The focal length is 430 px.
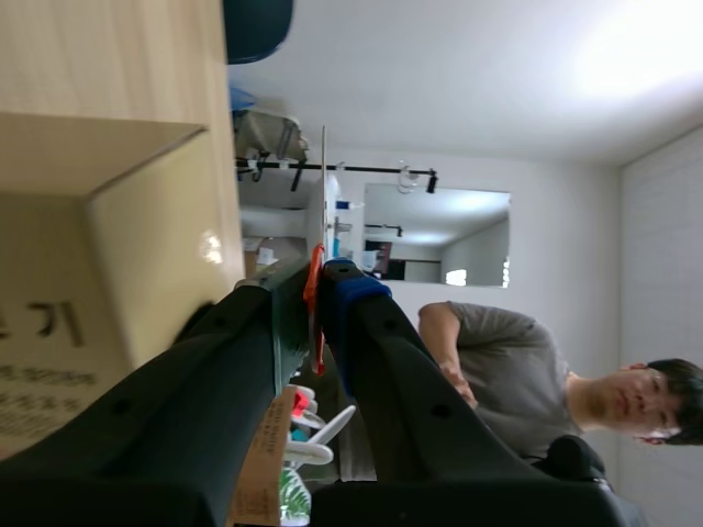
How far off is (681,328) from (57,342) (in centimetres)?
264.2

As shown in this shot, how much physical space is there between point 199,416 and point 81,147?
0.471 ft

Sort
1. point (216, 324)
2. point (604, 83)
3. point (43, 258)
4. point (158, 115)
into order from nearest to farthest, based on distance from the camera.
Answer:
point (216, 324) < point (43, 258) < point (158, 115) < point (604, 83)

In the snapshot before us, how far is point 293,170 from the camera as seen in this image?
2490mm

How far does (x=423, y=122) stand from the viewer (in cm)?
222.4

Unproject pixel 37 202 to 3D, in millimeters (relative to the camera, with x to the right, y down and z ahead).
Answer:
(-95, -17, 126)

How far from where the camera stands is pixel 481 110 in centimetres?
206.6

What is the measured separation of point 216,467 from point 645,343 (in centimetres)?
284.1

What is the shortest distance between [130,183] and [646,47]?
1920 mm

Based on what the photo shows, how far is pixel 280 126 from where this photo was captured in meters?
2.105

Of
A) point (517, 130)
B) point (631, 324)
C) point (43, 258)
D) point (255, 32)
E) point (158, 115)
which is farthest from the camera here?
point (631, 324)

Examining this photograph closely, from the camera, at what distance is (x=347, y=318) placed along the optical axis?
4.00 inches

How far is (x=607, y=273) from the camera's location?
102.78 inches

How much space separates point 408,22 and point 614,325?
7.098 ft

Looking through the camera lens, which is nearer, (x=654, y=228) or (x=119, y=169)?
(x=119, y=169)

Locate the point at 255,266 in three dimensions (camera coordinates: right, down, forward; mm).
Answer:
(-498, 26, 2091)

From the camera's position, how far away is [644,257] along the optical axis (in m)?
2.404

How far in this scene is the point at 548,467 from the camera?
937mm

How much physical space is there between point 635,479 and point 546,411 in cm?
201.4

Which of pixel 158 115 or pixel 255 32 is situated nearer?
pixel 158 115

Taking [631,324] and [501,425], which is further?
[631,324]

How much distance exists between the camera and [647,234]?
2.383 meters

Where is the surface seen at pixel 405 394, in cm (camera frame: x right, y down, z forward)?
(0.8, 2.2, 7.0)
